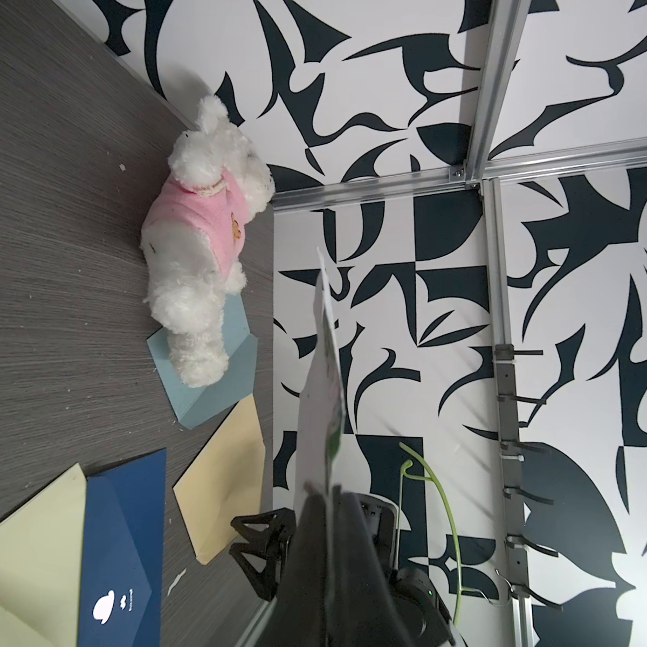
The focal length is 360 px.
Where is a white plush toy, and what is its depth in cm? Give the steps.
Pixel: (219, 187)
Edge pixels: (169, 353), (231, 123)
Size in pixels = √((231 - 169)² + (353 - 123)²) = 238 px
Real size ≈ 27.2 cm
Depth = focal length · real size / size in pixels = 360 · 27.2 / 238 = 41.1 cm
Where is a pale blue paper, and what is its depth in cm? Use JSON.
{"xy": [201, 403], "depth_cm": 49.3}
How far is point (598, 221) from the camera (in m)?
0.67
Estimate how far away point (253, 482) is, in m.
0.64
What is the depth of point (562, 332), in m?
0.66
